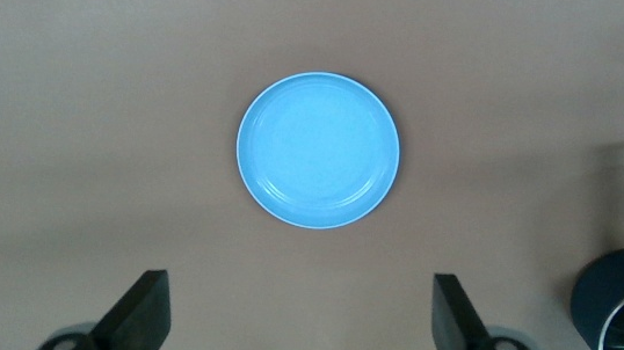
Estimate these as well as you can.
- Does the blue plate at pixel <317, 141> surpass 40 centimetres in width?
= No.
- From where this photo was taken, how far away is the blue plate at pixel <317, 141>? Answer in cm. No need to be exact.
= 56
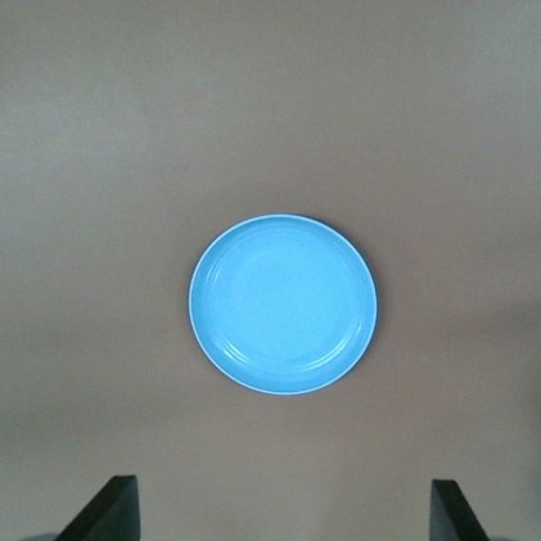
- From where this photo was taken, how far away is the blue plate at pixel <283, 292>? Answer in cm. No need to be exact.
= 54
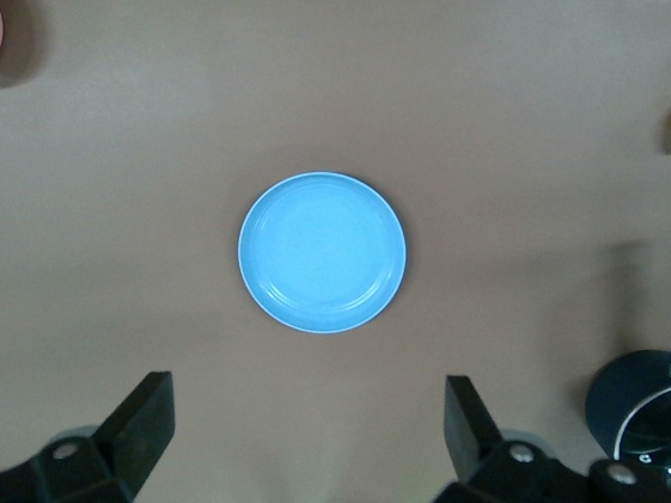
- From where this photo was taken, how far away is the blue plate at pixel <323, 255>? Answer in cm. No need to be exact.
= 57
